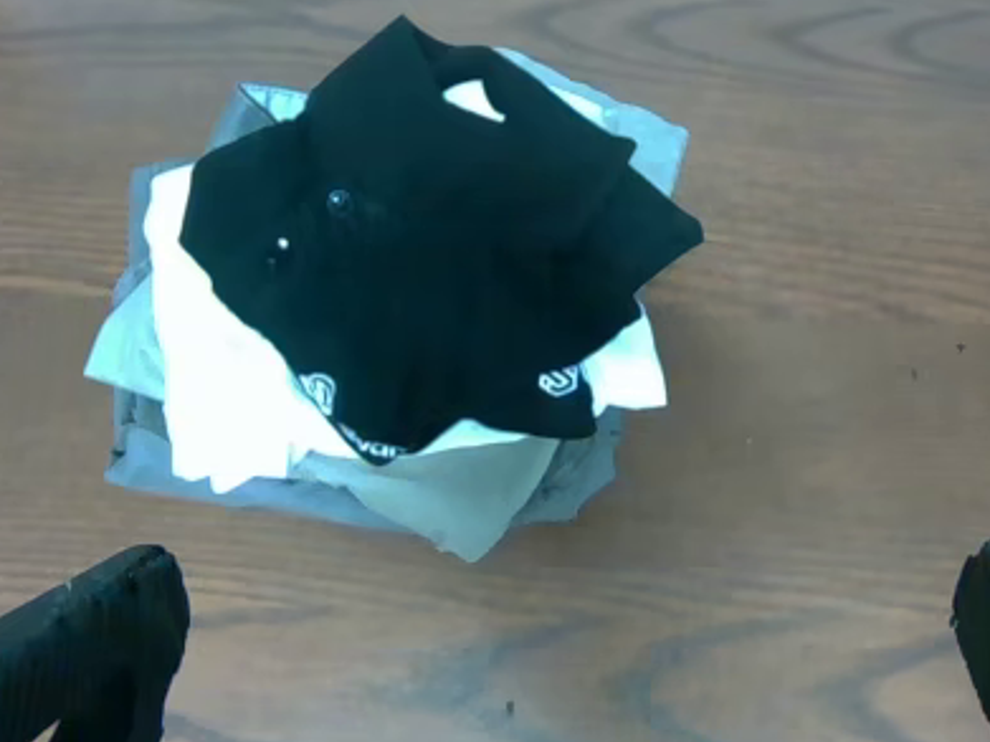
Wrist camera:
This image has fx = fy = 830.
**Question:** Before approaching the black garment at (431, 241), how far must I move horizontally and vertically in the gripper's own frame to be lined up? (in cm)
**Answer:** Left by 6.5 cm, then down by 6.9 cm.

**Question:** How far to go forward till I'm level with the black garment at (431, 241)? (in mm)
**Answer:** 272 mm.

